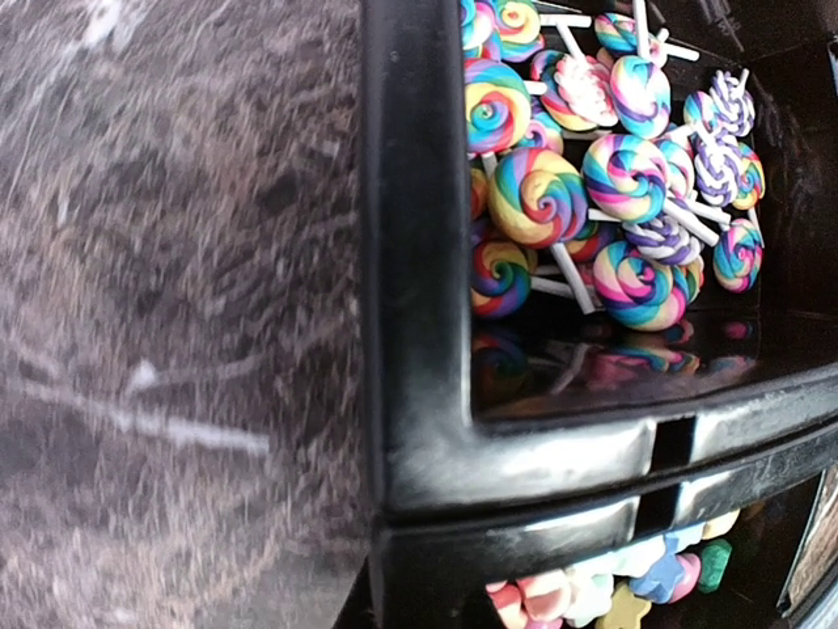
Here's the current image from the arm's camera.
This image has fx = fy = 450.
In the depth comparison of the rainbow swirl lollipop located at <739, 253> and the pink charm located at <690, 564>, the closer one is the rainbow swirl lollipop.
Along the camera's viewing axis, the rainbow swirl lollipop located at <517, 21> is 3.9 in out.
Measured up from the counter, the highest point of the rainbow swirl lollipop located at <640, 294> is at 1.1 in.
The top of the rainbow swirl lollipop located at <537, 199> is 1.1 in above the counter.
